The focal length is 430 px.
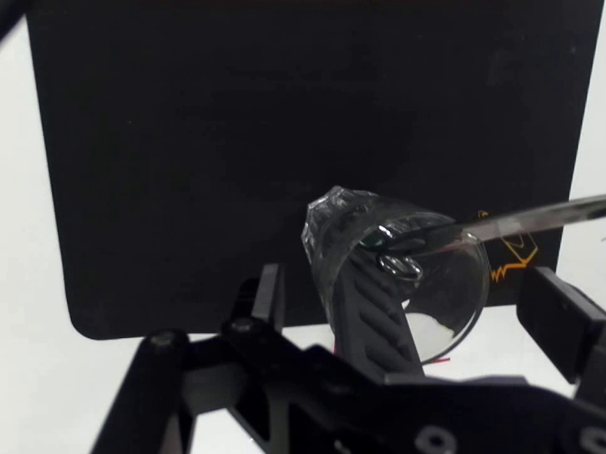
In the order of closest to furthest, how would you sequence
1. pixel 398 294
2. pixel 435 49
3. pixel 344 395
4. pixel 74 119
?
pixel 344 395, pixel 398 294, pixel 74 119, pixel 435 49

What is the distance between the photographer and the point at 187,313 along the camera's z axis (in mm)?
307

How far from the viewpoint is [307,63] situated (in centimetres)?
27.6

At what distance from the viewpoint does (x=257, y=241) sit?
30.2cm

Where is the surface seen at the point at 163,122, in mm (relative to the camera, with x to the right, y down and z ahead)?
(-87, -65, 271)

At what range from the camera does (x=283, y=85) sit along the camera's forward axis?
0.277 m

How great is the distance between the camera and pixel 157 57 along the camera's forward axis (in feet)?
0.857

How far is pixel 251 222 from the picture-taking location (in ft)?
0.975

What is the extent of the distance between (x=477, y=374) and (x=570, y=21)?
0.928ft

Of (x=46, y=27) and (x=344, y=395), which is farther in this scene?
(x=46, y=27)

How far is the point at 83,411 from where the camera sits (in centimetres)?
31.4

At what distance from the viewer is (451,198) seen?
31.8 cm

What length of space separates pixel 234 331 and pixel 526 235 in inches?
11.84

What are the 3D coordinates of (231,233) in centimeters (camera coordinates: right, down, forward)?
(-4.9, 0.5, 29.7)

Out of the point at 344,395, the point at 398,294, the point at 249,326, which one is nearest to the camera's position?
the point at 344,395

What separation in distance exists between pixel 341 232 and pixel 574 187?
0.237 meters

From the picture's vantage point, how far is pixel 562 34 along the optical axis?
0.982 feet

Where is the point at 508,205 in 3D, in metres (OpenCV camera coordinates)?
(0.158, -0.016, 0.328)

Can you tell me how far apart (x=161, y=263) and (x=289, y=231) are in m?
0.089

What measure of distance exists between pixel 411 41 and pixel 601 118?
0.167 metres

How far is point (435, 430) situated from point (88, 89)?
0.875 ft

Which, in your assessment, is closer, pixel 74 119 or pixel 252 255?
pixel 74 119

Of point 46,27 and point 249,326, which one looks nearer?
point 249,326
